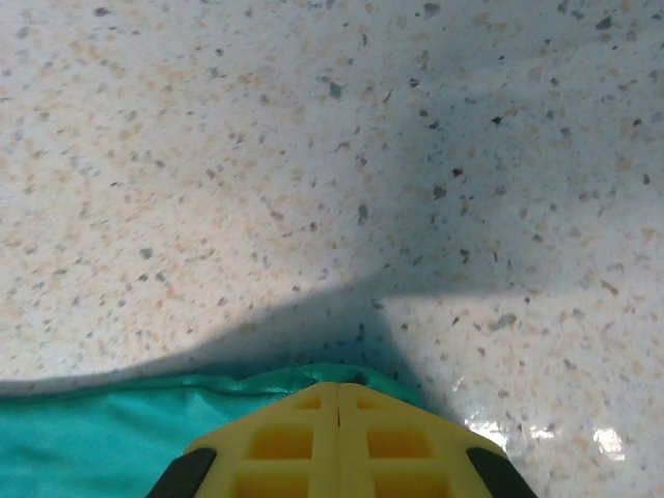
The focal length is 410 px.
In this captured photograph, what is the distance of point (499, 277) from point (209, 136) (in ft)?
0.287

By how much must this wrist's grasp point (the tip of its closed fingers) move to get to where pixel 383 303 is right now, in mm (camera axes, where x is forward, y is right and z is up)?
(21, 13, 21)

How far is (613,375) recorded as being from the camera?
10.3 cm

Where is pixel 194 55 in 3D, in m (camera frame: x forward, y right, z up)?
(0.109, -0.038, 0.053)

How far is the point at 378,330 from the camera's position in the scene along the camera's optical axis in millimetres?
116

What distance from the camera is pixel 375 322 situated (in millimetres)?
116

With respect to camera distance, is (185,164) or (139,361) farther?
(139,361)

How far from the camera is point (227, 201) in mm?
118

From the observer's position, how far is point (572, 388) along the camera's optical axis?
0.107m

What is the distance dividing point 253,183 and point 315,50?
0.125 ft

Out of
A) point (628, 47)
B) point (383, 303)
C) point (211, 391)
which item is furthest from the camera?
point (211, 391)

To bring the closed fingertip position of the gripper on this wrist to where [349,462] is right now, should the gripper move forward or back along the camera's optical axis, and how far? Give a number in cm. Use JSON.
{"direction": "back", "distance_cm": 3.4}

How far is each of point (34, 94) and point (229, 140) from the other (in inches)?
2.66

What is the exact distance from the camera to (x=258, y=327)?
12.6 cm

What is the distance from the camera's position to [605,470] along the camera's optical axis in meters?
0.110

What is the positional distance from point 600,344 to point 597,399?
0.016 metres

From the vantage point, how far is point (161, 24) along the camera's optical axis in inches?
4.29

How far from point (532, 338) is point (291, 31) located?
0.100m

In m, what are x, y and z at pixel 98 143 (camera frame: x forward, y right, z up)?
(0.124, -0.072, 0.034)

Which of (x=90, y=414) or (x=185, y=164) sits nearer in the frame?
(x=185, y=164)

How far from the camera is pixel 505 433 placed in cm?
11.5

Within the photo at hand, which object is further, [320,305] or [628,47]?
[320,305]

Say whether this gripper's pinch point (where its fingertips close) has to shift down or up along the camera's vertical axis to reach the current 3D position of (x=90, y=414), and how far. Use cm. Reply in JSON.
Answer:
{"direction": "down", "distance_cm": 2.4}

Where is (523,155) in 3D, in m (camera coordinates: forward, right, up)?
(0.095, 0.045, 0.023)

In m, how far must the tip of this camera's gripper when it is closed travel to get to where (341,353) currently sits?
0.029

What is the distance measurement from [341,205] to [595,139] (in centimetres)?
6.1

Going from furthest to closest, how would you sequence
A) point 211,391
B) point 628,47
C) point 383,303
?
point 211,391 → point 383,303 → point 628,47
